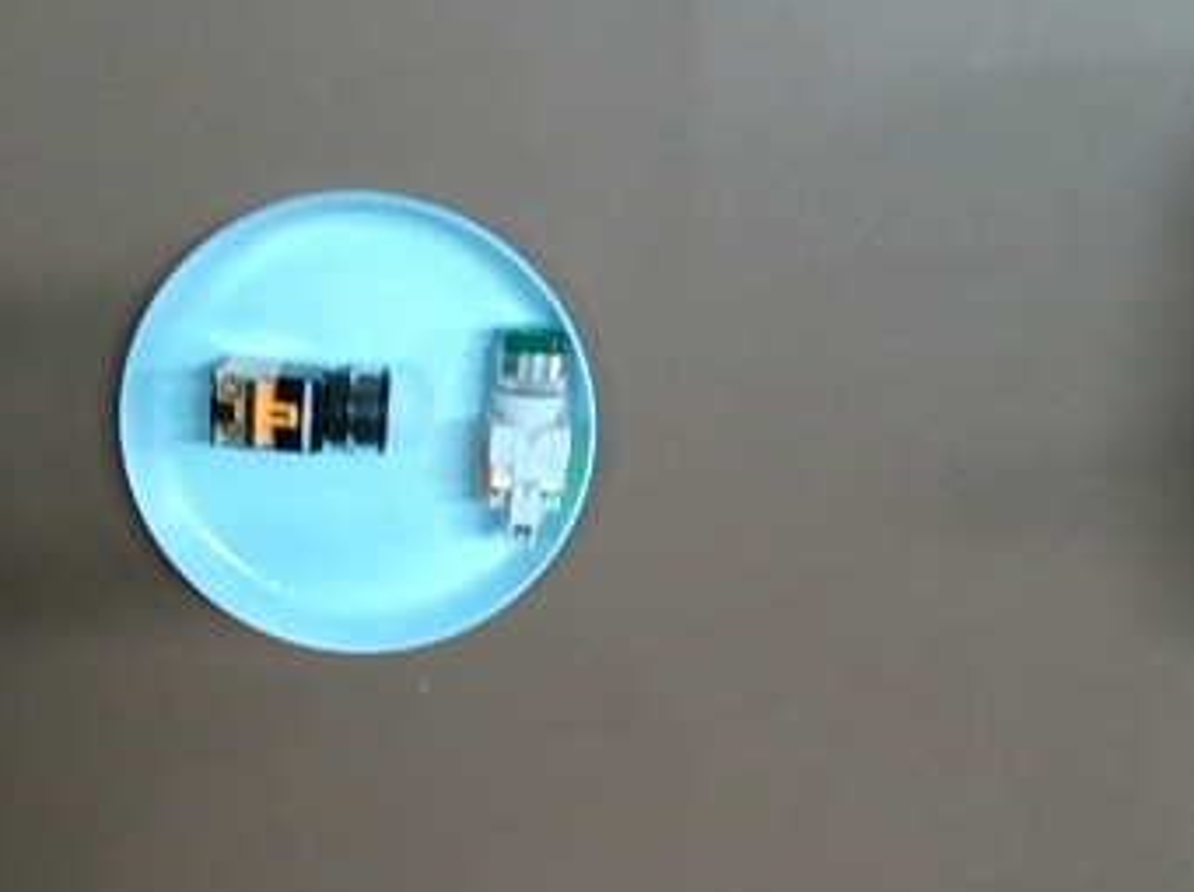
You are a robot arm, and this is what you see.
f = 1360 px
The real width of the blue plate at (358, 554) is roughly 7.3in.
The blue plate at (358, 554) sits 22.1in from the camera.
